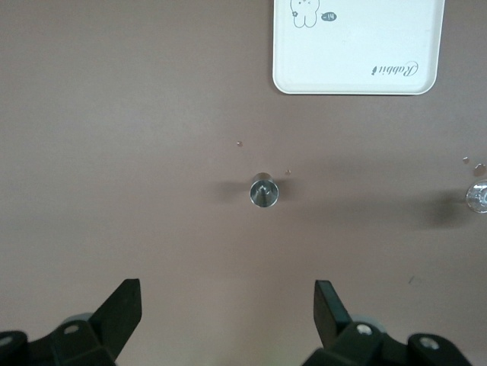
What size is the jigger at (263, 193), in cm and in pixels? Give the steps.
Physical size ≈ 5.3 cm
Edge pixels: (257, 206), (271, 179)
Size in pixels = √((271 − 257)² + (206 − 179)²) = 30 px
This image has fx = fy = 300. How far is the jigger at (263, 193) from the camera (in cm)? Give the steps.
Depth = focal length × physical size / size in pixels = 300 × 5.3 / 30 = 53.0 cm
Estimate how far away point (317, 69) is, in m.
0.559
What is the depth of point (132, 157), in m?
0.595
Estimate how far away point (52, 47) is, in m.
0.561
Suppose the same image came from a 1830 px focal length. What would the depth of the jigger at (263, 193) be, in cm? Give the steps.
Depth = focal length × physical size / size in pixels = 1830 × 5.3 / 30 = 323.3 cm
